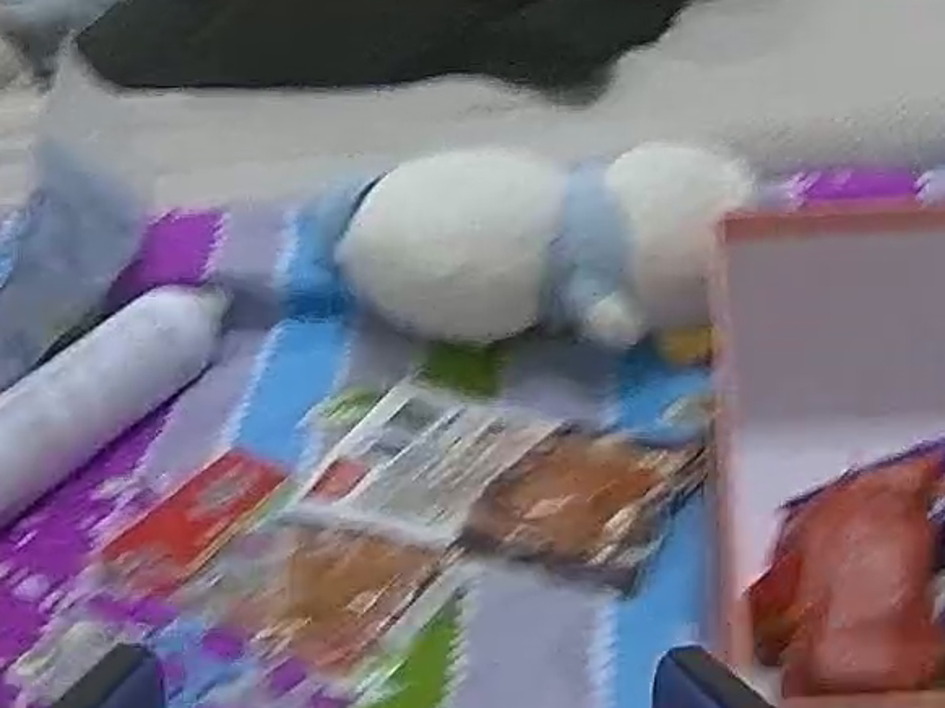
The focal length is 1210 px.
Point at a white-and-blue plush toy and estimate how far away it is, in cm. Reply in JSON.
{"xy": [474, 246], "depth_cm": 61.9}
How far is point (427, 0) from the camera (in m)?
0.924
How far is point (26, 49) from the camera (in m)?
1.170
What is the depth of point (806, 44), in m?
0.888
